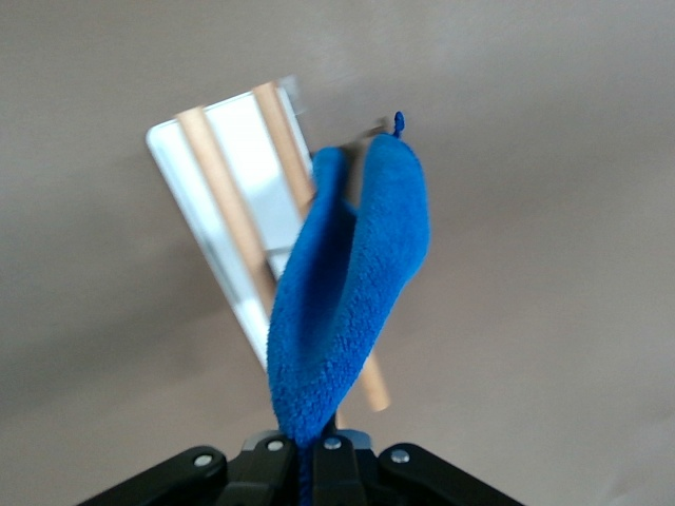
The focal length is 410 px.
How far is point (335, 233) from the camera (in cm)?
19.5
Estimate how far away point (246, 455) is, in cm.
11.5
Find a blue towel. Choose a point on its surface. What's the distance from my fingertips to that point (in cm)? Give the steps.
Where the fingertips would meet: at (315, 412), depth ≈ 16.4 cm
Blue towel: at (352, 260), depth ≈ 16.1 cm
Ahead = object depth − fingertip depth = 16.1 − 16.4 = -0.3 cm
Right of the fingertips ≈ 1.5 cm
Down from the fingertips ≈ -6.1 cm
Straight-line distance = √(ahead² + right² + down²) = √((-0.3)² + 1.5² + (-6.1)²) = 6.3 cm
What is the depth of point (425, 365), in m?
0.439
